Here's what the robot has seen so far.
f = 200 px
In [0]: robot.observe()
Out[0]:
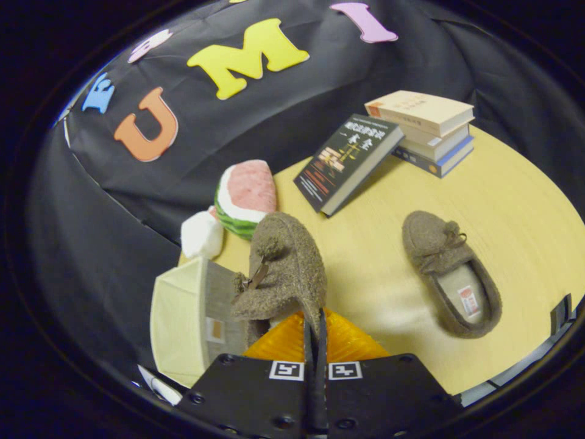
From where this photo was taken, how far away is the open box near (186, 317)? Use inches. 14.3 inches
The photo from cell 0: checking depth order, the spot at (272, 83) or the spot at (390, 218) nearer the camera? the spot at (390, 218)
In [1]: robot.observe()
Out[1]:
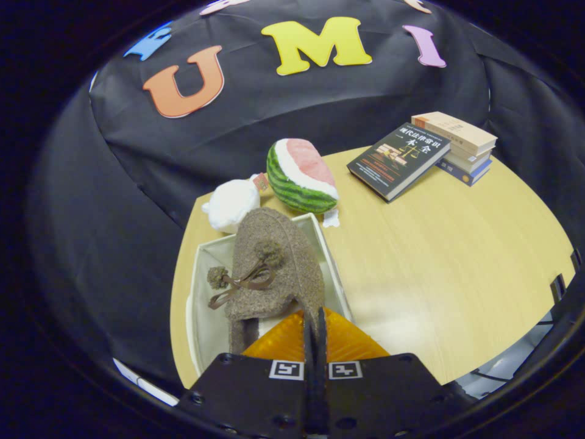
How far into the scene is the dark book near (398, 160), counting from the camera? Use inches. 17.0 inches
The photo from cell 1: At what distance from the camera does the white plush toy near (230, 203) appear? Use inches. 17.4 inches
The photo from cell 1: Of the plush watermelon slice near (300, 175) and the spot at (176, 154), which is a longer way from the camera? the spot at (176, 154)
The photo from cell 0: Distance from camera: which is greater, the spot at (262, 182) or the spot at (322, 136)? the spot at (322, 136)
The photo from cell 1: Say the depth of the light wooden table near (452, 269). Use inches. 10.4 inches
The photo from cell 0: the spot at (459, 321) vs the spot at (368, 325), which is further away the spot at (368, 325)
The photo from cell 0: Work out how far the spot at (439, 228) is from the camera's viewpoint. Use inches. 8.0 inches
